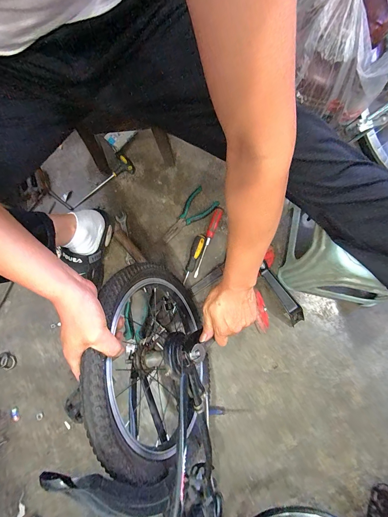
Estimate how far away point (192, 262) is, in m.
0.687
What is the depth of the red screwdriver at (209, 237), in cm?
70.2
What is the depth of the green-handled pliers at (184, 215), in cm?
72.0
